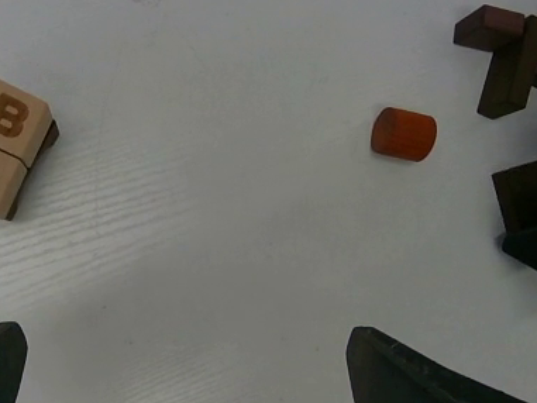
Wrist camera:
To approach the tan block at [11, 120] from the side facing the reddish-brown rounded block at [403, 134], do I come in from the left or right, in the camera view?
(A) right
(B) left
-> (A) right
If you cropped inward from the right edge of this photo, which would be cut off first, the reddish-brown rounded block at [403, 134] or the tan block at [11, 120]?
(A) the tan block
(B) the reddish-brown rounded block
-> (B) the reddish-brown rounded block
